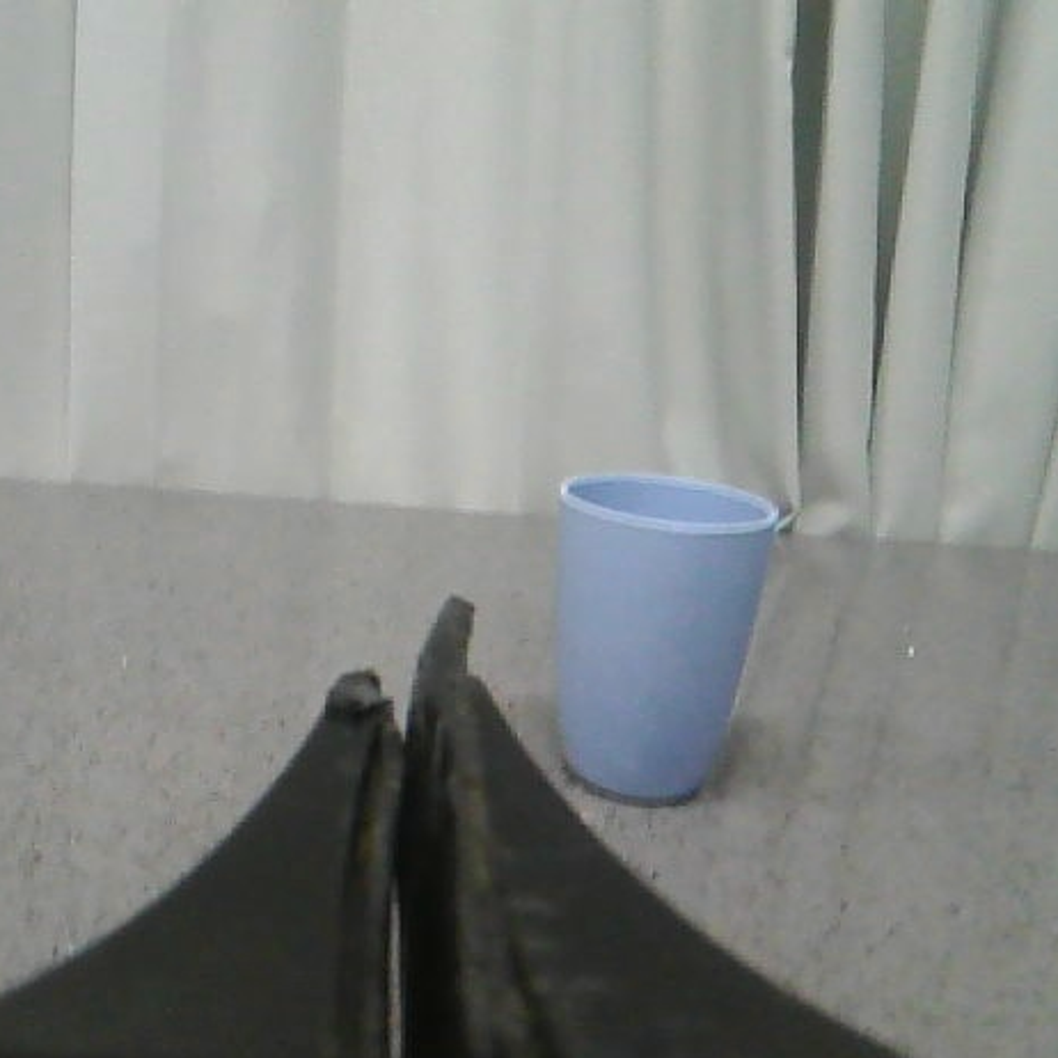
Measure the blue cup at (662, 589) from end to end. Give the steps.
Physical size ~ 12.6 cm
Edges: (645, 800), (672, 476)
Size in the image = sqrt((672 - 645)**2 + (800 - 476)**2) = 325 px
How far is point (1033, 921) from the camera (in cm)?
35.4
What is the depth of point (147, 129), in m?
0.740
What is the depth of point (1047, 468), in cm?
82.4
